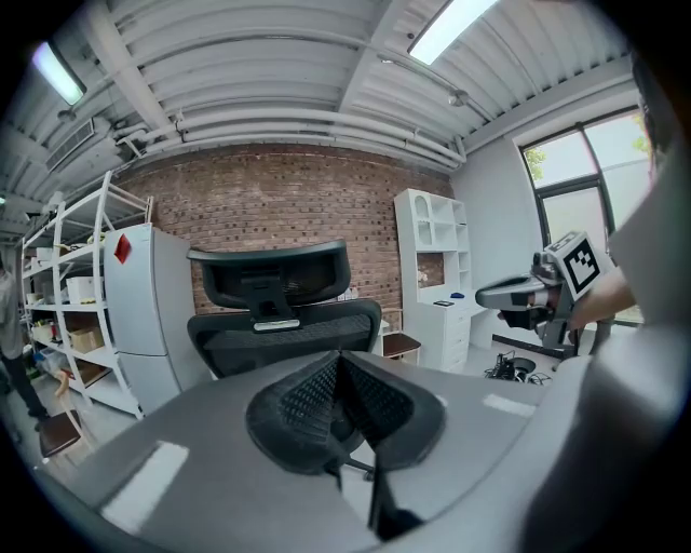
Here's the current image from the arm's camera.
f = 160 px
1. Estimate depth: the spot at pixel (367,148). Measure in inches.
65.6
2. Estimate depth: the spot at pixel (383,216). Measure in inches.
70.2
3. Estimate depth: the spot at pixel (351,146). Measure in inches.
63.6
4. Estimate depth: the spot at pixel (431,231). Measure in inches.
65.5
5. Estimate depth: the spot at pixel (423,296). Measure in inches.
66.6
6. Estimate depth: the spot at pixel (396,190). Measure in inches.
72.7
